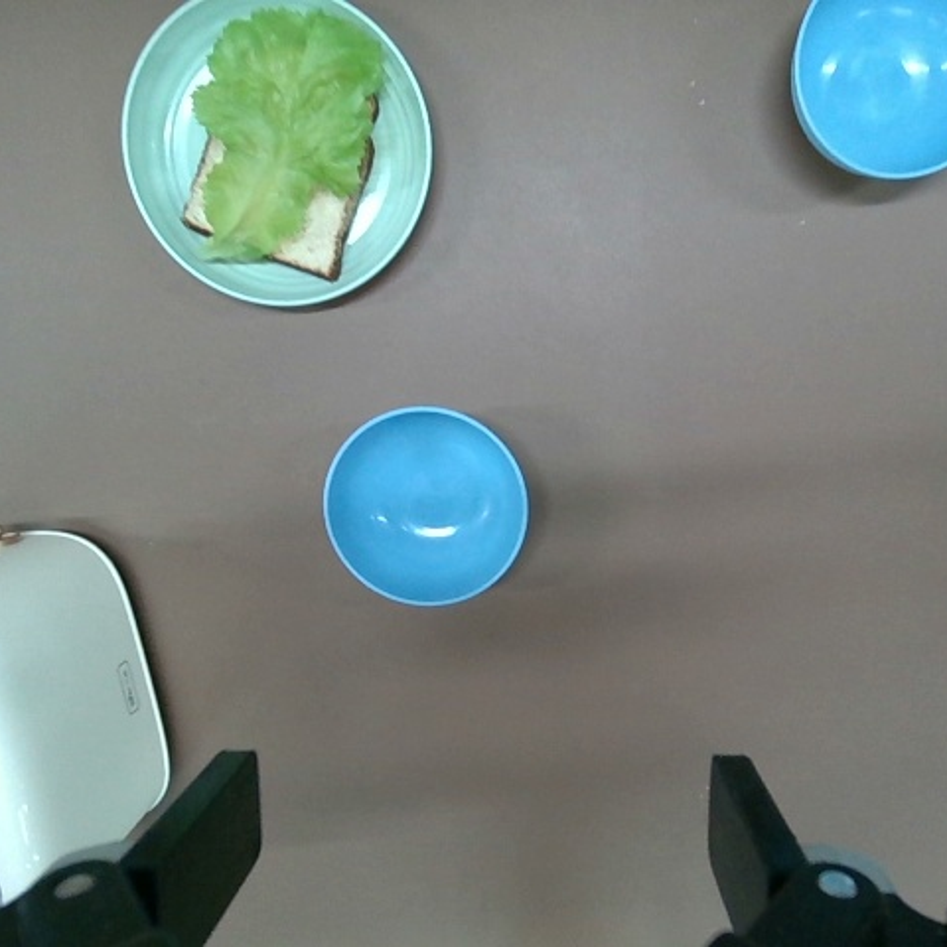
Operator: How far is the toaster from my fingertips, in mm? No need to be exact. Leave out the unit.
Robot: 404
